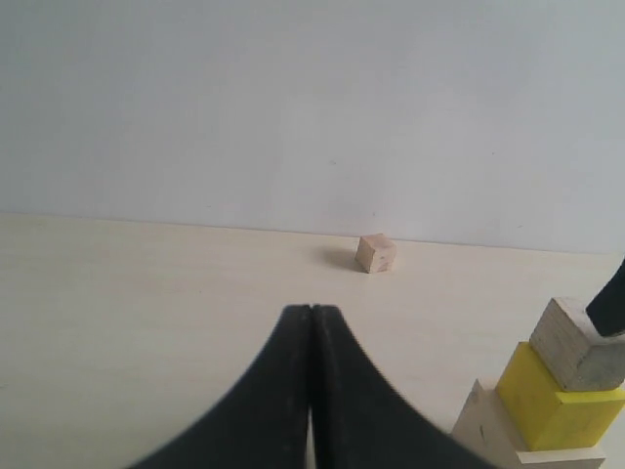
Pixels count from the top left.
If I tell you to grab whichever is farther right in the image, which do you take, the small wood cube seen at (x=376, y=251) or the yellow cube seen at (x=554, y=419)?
the yellow cube

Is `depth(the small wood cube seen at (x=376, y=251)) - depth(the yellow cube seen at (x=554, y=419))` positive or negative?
positive

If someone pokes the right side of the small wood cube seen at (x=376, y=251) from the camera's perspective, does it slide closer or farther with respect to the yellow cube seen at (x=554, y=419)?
farther

